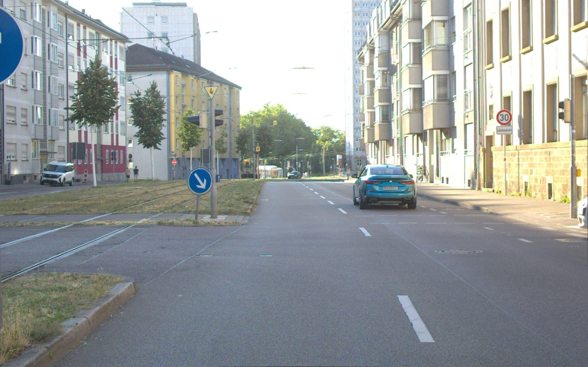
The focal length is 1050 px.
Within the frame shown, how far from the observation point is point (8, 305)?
33.7 feet

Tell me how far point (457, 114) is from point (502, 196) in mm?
15321

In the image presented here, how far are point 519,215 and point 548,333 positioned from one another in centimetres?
1991

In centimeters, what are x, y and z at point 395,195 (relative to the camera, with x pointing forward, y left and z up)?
(3222, -319, -48)

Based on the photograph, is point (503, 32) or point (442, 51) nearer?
point (503, 32)

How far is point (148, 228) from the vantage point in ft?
75.1

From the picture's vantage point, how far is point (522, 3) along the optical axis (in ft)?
129

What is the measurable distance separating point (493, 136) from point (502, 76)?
3029 millimetres

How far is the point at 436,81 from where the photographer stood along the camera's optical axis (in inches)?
2188

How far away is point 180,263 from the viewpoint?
15.0 metres

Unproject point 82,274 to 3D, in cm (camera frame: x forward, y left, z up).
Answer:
(1316, 263, -118)

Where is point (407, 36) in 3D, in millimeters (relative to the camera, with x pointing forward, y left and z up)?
(77320, -8471, 10468)

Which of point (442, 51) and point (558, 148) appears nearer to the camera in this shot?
point (558, 148)

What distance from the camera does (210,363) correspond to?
7.81 meters

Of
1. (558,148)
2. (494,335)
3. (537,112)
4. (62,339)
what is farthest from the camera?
(537,112)

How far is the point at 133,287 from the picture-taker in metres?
11.4

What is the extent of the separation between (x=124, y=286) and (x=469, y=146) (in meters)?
40.4

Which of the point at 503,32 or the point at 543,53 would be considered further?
the point at 503,32

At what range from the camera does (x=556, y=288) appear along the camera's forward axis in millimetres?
12477

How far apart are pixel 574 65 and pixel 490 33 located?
13.0 metres

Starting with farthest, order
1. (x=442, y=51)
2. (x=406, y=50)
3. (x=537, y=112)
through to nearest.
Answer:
(x=406, y=50) > (x=442, y=51) > (x=537, y=112)

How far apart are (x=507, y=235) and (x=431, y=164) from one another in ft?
140

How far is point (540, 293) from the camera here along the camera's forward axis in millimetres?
12068
